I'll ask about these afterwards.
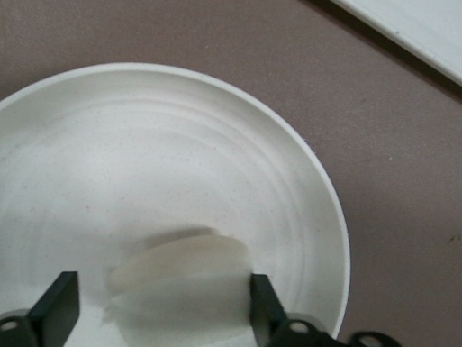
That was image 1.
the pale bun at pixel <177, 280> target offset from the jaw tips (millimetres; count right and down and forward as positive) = (8, -18, -22)
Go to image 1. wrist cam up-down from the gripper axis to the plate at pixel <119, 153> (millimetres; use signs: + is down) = -68
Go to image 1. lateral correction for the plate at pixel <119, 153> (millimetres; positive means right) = -21
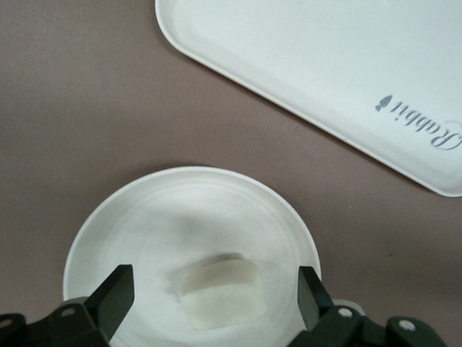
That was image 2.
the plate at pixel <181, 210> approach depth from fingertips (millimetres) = 65
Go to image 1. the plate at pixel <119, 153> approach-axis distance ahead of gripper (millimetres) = 8
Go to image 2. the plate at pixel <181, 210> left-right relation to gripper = left
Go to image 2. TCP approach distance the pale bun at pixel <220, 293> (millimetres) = 69
